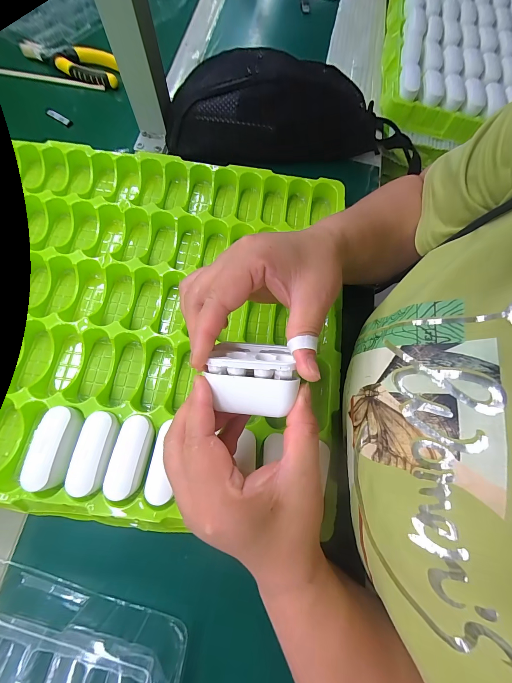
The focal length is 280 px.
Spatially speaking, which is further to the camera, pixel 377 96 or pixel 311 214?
pixel 377 96

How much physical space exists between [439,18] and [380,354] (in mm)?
631

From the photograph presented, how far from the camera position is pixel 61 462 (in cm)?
23.9

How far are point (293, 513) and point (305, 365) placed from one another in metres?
0.088

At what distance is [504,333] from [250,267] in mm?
153

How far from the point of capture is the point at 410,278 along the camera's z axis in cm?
22.6

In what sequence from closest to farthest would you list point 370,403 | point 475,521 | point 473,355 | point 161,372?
1. point 475,521
2. point 473,355
3. point 370,403
4. point 161,372

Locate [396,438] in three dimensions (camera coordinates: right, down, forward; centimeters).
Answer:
(9.6, 6.7, 19.5)

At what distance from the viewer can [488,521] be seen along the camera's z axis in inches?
5.58

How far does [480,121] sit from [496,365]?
0.457m

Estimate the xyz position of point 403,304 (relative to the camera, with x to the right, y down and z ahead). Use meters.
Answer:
(0.109, -0.027, 0.209)

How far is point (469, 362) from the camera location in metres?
0.171

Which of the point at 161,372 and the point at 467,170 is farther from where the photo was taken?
the point at 161,372

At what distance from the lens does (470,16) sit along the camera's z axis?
1.572 ft

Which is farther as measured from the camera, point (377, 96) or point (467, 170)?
point (377, 96)

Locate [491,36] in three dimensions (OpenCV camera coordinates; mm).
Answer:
(380, -491, 456)

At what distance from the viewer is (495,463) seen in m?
0.153

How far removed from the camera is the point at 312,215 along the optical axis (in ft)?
1.220

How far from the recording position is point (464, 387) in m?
0.172

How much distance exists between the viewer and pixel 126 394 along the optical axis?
286 mm

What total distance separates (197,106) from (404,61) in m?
0.329

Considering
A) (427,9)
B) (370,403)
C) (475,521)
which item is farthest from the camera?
(427,9)

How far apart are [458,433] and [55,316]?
0.351 m
